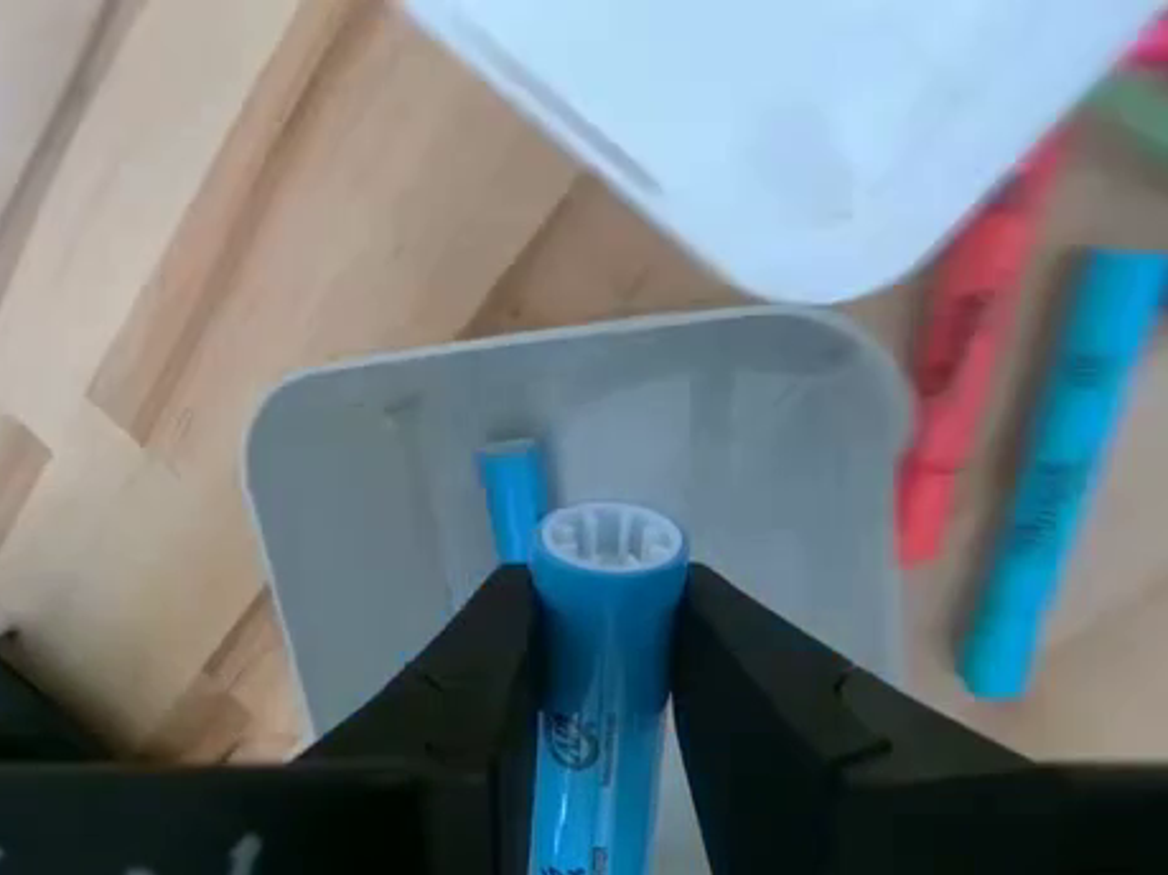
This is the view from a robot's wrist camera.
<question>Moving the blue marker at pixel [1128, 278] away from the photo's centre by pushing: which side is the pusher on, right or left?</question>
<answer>left</answer>
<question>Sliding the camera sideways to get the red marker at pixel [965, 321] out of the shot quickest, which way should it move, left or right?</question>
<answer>left</answer>
